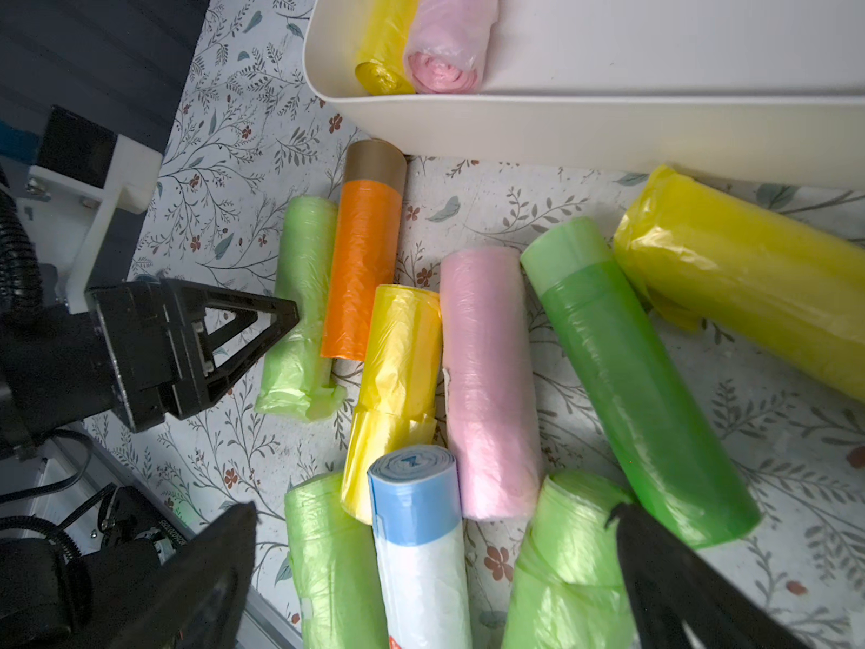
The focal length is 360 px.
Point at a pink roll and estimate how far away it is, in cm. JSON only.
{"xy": [489, 379], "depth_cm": 18.8}
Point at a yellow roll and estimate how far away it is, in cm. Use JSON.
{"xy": [864, 318], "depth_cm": 13.2}
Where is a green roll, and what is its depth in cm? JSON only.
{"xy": [684, 478], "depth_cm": 15.1}
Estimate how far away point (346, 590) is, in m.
0.21
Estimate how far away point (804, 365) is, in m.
0.15
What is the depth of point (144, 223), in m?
0.46
